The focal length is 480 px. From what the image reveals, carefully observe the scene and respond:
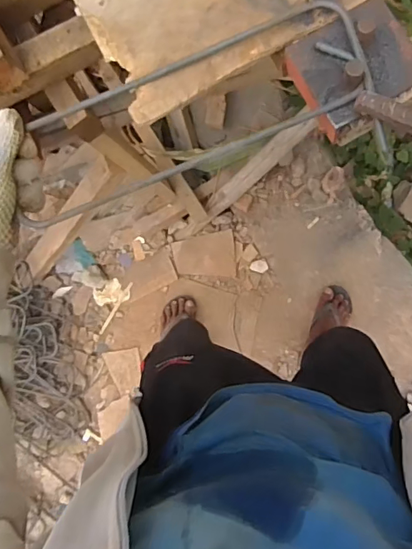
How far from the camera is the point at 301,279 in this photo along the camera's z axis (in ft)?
4.574

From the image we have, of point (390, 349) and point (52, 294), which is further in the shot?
point (52, 294)

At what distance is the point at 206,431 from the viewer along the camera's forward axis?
51.7cm

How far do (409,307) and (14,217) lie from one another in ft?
3.840

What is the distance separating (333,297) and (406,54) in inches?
39.95

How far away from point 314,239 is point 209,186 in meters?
0.344

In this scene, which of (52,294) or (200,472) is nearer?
(200,472)

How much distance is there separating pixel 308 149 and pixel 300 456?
1.065 metres

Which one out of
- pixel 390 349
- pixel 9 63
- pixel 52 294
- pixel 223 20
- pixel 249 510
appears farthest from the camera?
pixel 52 294

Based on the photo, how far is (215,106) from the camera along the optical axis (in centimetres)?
138.4

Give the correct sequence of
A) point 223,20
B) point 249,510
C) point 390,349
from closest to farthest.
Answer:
point 249,510, point 223,20, point 390,349

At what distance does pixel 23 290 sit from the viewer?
4.742 feet

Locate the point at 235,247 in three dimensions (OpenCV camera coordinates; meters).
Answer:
(0.097, -0.092, 1.433)

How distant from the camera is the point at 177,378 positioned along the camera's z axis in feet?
2.319

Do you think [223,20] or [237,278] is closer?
[223,20]

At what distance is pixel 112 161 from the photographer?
1.021m

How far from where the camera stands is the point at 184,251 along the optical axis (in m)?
1.453

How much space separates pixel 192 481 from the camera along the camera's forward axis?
1.315ft

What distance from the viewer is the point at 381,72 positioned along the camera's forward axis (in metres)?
0.383

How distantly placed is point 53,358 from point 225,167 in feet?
2.386

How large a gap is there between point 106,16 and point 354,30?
0.234m

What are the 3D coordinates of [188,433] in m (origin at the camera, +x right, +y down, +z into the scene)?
(-0.013, 0.155, 0.525)

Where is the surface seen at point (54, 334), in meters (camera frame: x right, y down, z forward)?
(-0.415, 0.151, 1.444)
